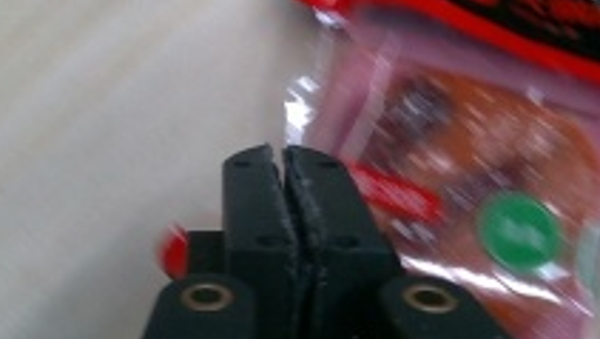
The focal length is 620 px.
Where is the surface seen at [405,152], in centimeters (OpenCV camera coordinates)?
(2.4, -0.4, 14.9)

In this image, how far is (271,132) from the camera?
0.165m

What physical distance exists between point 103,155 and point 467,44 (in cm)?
9.4

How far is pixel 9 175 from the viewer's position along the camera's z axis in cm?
15.0

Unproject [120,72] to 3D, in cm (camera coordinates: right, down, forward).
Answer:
(-5.0, -2.7, 16.5)

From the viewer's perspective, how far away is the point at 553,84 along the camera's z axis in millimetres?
154

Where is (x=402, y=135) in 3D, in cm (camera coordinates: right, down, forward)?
(2.4, -0.8, 15.0)

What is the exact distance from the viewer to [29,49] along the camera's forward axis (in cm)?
16.4

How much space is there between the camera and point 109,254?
146 millimetres

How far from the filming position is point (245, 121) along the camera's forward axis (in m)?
0.165

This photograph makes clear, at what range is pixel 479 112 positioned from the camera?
0.152m

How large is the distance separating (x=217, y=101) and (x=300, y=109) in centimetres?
2.2

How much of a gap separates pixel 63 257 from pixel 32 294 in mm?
11

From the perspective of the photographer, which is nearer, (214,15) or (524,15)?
(524,15)

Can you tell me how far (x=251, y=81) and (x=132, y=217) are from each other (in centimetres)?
5.0

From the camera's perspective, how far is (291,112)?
0.552 feet

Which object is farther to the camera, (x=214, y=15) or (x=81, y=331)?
(x=214, y=15)

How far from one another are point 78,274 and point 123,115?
0.044 meters

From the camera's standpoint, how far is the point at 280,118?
0.167m

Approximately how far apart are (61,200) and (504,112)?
0.361 ft
